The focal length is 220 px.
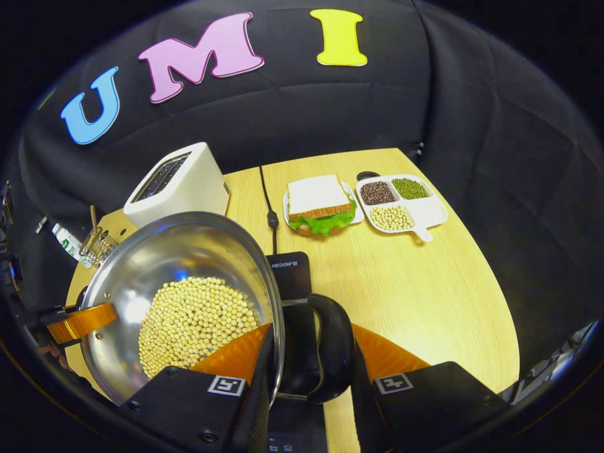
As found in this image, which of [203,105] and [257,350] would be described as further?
[203,105]

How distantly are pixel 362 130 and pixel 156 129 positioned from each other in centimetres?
71.6

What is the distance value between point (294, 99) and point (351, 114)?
0.204 m

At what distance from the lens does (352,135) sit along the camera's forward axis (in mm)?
678

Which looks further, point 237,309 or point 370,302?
point 370,302

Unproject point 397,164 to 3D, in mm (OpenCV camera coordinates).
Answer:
(242, -181, 480)

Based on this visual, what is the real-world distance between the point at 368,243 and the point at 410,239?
7.4 centimetres

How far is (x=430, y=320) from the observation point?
216 millimetres

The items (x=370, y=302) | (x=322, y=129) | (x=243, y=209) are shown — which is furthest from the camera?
(x=322, y=129)

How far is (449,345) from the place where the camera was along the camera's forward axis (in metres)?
0.181

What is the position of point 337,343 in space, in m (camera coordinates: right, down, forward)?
(0.018, 0.068, 0.093)

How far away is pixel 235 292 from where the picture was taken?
0.633ft

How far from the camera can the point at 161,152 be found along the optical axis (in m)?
0.568

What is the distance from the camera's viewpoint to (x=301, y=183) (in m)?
0.414

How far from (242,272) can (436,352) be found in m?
0.263

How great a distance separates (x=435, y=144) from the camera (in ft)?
2.191

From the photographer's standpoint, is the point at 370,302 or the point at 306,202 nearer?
the point at 370,302

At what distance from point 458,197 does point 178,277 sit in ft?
3.091

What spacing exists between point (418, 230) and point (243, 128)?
594 mm

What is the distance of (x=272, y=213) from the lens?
397 millimetres

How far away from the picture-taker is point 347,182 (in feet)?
1.487

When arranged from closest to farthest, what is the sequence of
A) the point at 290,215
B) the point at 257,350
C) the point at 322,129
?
the point at 257,350 → the point at 290,215 → the point at 322,129

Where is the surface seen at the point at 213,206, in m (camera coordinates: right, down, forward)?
(-0.174, -0.046, 0.389)
